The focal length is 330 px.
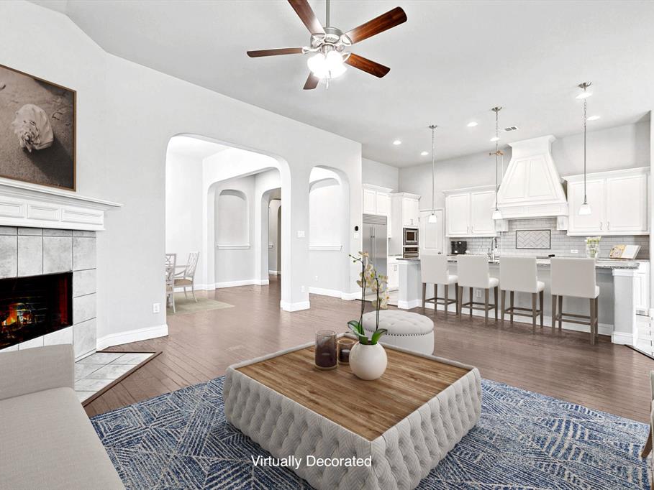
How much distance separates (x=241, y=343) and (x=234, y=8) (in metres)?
3.36

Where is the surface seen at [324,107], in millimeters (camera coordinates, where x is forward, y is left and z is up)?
(5156, 45, 2121)

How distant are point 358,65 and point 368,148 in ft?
15.0

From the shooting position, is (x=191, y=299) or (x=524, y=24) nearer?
(x=524, y=24)

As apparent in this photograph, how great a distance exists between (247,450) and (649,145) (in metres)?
7.78

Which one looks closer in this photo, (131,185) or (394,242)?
(131,185)

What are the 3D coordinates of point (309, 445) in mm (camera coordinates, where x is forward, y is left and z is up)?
(1500, 81, -902)

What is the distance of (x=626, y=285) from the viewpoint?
4099 mm

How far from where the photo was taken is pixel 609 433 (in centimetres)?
213

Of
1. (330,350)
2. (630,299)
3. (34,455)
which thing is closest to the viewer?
(34,455)

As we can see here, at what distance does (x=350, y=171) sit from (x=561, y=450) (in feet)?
18.4

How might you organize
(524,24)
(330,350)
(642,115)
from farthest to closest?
(642,115) → (524,24) → (330,350)

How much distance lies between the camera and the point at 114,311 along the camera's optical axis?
12.0 feet

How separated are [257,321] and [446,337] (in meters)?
2.58

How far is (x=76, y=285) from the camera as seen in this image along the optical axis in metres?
3.15

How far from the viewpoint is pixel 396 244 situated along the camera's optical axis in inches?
337

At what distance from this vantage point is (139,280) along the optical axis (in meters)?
3.86

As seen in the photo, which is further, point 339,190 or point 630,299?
point 339,190

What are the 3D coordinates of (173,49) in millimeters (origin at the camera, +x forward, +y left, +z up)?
(3531, 1666, 2107)

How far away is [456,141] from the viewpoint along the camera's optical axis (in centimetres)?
710

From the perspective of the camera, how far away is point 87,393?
2490mm

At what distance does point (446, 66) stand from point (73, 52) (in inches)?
156

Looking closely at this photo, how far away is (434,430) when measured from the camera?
1662 millimetres
